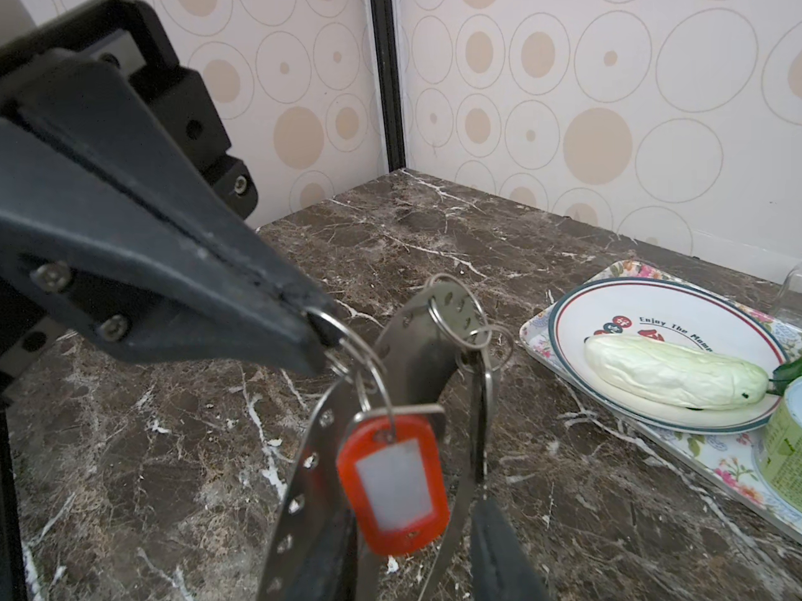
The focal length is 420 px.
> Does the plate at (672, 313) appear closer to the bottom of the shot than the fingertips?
No
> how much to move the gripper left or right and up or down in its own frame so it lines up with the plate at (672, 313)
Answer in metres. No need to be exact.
Right: 0.27 m, then down: 0.13 m
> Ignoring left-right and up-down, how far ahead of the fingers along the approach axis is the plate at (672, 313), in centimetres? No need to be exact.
32 cm
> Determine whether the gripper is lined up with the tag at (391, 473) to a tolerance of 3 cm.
Yes
